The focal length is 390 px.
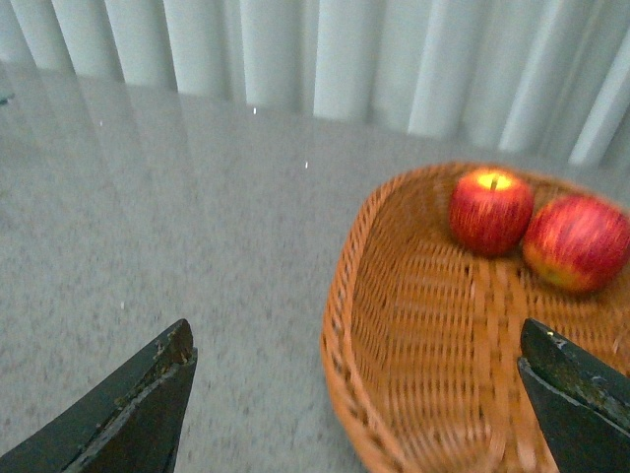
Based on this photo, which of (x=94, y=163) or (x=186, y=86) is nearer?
(x=94, y=163)

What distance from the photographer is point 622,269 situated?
11.95 inches

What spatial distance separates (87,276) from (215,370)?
0.523ft

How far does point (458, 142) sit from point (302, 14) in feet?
1.052

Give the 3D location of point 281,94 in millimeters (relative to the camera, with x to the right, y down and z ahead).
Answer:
(-60, -263, 694)

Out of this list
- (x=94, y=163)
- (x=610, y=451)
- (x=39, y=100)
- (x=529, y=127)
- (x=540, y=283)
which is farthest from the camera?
(x=39, y=100)

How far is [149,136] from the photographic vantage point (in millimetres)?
589

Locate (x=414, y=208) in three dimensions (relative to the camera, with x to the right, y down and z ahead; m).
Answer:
(0.094, -0.032, 0.369)

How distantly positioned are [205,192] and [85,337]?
0.221m

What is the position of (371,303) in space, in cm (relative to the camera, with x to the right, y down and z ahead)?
(3.9, 4.2, 27.3)

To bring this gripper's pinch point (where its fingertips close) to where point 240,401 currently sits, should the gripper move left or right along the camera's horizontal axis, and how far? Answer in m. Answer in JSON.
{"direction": "left", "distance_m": 0.056}

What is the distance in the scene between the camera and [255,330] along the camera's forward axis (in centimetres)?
29.6

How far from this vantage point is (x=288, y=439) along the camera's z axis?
9.04 inches

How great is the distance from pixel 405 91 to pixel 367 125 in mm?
93

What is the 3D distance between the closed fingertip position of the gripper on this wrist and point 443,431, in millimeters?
168

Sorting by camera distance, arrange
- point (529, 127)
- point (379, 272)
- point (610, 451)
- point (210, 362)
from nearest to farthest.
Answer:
point (610, 451), point (210, 362), point (379, 272), point (529, 127)

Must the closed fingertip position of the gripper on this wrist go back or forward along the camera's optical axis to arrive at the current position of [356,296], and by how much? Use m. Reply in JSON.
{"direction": "forward", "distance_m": 0.150}

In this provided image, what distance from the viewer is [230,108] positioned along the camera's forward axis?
702mm

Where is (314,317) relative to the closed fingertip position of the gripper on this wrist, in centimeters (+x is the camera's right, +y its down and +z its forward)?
(-0.9, 3.7, 20.6)

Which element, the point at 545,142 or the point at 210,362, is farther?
the point at 545,142

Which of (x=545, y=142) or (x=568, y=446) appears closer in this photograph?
(x=568, y=446)

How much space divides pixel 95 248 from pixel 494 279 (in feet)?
1.188

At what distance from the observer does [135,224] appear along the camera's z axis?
40.5 cm

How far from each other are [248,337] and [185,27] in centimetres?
59.3

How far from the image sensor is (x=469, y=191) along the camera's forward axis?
1.068 feet

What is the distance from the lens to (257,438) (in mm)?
230

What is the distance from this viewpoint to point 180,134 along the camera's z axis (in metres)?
0.600
